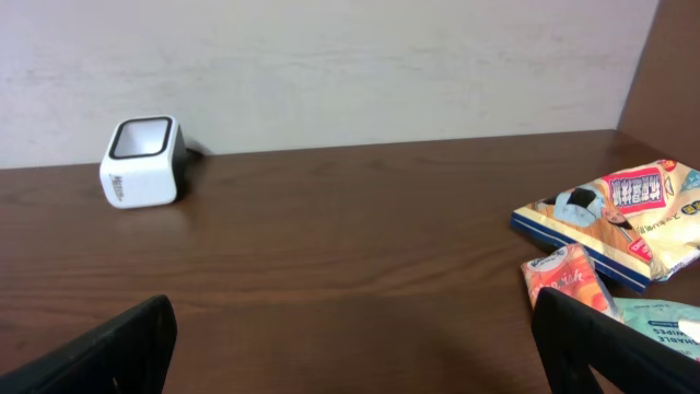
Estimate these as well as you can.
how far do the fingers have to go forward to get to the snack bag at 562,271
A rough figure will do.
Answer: 175 millimeters
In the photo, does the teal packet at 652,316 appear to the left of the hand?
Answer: no
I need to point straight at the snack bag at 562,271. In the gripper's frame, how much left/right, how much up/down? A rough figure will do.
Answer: 182 millimeters to the right, 112 millimeters down
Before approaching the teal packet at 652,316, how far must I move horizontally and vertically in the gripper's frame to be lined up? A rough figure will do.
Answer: 229 millimeters to the right, 121 millimeters down
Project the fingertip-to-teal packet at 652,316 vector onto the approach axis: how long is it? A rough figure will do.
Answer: 132 millimeters
